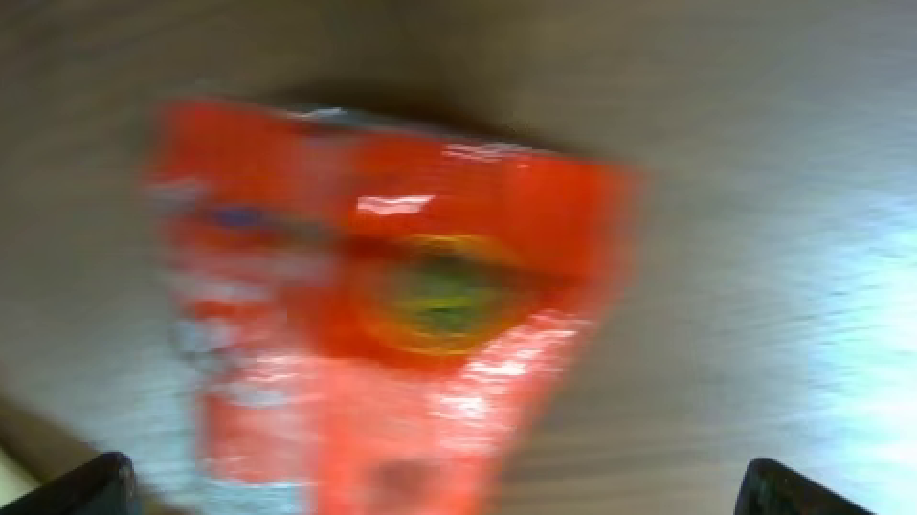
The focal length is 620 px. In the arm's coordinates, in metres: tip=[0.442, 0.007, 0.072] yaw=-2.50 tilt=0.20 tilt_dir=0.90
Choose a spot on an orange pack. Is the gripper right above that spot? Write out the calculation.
Orange pack: at (395, 253)
Going straight down, the gripper lands at: (476, 325)
Error right in the picture ≈ -0.020 m
Error up in the picture ≈ 0.012 m
Picture right, in the arm's axes = (cos(yaw), sin(yaw)) = (cos(-2.50), sin(-2.50)) = (-0.801, -0.598)
Picture up, in the arm's axes = (-sin(yaw), cos(yaw)) = (0.598, -0.801)
Move = error right × picture right + error up × picture up = -0.020 × (-0.801, -0.598) + 0.012 × (0.598, -0.801) = (0.023, 0.002) m
New position = tip + move = (0.442, 0.007) + (0.023, 0.002) = (0.465, 0.009) m
Length of the move = √(0.023² + 0.002²) = 0.023 m
Lined up (within 0.02 m)? 0.023 ≥ 0.02, so no
